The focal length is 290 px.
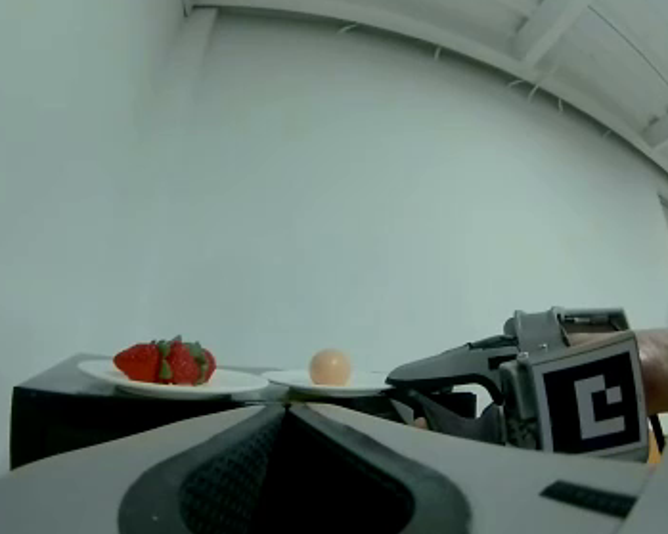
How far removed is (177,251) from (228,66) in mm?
906

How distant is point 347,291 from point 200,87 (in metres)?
1.061

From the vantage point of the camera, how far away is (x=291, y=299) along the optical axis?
38.00 inches

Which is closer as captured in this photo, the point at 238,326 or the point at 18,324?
the point at 18,324

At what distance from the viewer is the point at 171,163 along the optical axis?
0.888 metres

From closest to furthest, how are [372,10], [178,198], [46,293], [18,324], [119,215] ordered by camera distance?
1. [18,324]
2. [46,293]
3. [119,215]
4. [178,198]
5. [372,10]

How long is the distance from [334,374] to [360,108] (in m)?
1.264

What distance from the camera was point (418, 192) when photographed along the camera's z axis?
47.53 inches

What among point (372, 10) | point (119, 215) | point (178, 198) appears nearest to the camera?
point (119, 215)

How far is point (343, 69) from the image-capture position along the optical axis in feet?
4.125

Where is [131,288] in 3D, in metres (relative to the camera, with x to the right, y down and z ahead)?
(-0.629, 0.069, 0.762)

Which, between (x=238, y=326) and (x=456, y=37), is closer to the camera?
(x=238, y=326)

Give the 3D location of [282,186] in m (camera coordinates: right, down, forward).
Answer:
(-0.188, -0.302, 1.038)

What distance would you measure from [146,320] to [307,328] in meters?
0.536

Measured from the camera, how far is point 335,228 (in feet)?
3.491

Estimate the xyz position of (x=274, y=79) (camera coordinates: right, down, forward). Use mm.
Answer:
(-243, -850, 1140)

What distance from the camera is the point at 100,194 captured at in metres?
0.665

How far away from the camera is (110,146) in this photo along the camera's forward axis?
2.231 feet

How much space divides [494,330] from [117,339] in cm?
143.1

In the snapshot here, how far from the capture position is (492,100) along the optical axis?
59.95 inches

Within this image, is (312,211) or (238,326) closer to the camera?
(238,326)

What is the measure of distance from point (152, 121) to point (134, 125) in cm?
8.9

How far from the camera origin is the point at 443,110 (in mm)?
1373
